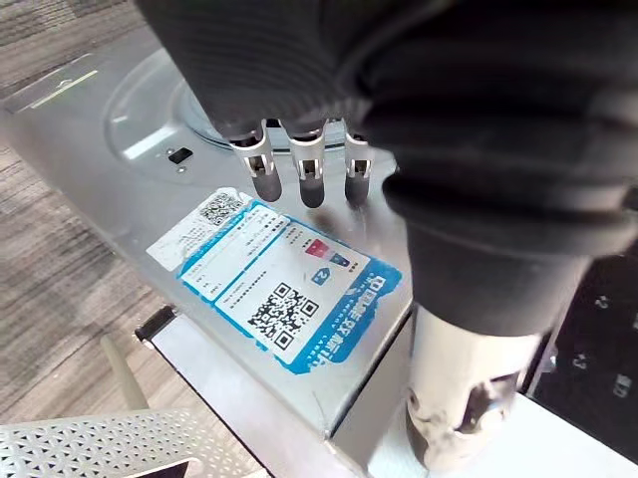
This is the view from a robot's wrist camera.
Q: Please tell me whether the spot at pixel (269, 359) or the spot at pixel (248, 437) is farther from the camera.
A: spot at pixel (248, 437)
Q: Straight-line distance, the spot at pixel (482, 366) to the spot at pixel (606, 386) (cm)?
A: 7.1
Q: How much farther off is the spot at pixel (86, 30) than the spot at pixel (606, 386) (cm)?
A: 36.9
Q: Figure out whether the spot at pixel (17, 290) or the blue-and-white label at (290, 289) is nearer the camera.
A: blue-and-white label at (290, 289)
